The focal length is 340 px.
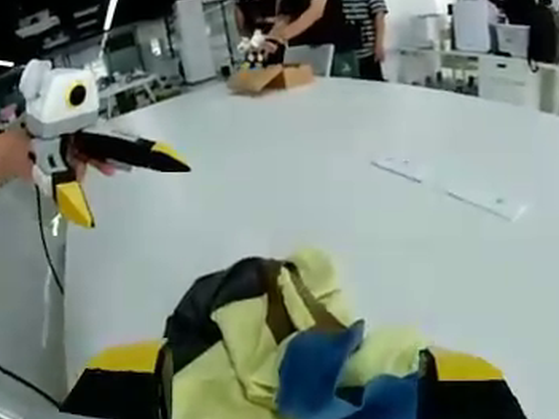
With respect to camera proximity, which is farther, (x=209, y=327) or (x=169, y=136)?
(x=169, y=136)

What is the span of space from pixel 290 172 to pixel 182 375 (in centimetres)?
44.8

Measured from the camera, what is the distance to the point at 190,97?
169.7 cm

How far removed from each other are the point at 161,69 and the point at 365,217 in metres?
5.927

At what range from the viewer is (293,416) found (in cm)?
20.1

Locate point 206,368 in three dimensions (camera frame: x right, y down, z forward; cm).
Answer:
(-6.5, 14.3, 27.1)

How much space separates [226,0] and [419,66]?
4145 mm

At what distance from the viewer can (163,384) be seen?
0.270 ft

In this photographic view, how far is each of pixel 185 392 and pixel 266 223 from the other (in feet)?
0.955

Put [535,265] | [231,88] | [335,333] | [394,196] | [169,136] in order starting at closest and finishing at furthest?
1. [335,333]
2. [535,265]
3. [394,196]
4. [169,136]
5. [231,88]

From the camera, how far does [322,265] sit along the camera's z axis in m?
0.366

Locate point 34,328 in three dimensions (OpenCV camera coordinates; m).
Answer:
(-0.312, 0.158, 0.326)

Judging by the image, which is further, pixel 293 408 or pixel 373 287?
pixel 373 287

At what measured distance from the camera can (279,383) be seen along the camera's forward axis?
21.8 centimetres

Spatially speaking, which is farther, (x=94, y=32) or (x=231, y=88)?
(x=94, y=32)

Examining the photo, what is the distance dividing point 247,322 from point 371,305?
0.130 metres

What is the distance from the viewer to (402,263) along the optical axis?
0.376 metres

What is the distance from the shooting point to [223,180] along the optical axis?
66.9 cm

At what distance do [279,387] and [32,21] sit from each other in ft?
21.002

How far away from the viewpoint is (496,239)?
1.207ft

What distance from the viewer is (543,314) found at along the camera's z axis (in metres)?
0.252

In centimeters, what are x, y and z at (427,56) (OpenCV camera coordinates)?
(133.0, -135.6, 257.9)

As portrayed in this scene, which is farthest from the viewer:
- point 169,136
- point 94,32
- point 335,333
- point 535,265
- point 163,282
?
point 94,32
